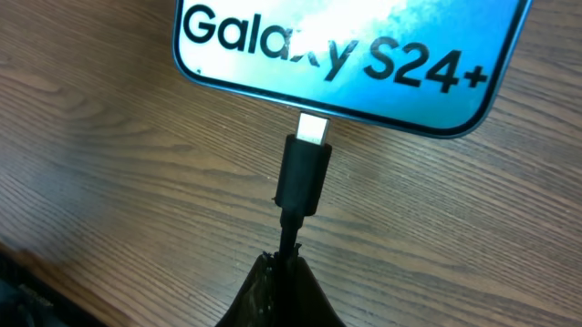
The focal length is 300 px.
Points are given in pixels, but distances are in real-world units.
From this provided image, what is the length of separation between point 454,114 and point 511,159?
201 millimetres

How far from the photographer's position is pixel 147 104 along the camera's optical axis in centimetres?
29.7

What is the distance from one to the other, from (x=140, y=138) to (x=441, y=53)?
29.9 cm

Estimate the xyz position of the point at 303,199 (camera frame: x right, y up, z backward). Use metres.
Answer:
(0.003, -0.010, -0.082)

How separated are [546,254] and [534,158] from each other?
0.069 meters

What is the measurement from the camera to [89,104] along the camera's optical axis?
12.43 inches

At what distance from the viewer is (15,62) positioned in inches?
13.65

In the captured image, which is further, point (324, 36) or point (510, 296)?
point (510, 296)

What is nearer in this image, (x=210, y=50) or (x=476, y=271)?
(x=210, y=50)

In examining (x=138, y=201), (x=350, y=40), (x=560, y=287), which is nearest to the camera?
(x=350, y=40)

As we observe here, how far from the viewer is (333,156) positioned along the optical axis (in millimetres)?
249

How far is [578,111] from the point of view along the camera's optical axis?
0.209 meters

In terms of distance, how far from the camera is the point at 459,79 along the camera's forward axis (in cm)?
6.1

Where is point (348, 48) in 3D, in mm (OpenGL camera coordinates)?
(13, 25, -65)

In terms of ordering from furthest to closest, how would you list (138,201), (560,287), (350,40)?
1. (138,201)
2. (560,287)
3. (350,40)

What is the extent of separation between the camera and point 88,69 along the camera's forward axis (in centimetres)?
31.8

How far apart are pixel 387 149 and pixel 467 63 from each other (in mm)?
183

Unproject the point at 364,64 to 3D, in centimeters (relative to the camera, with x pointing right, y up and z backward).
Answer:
(1.6, 2.2, -6.5)

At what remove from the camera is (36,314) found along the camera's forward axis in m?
0.285

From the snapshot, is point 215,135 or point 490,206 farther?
point 215,135

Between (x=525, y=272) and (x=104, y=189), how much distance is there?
37.9cm

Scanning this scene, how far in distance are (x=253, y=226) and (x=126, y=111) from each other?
0.180 m

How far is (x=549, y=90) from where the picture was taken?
0.213m
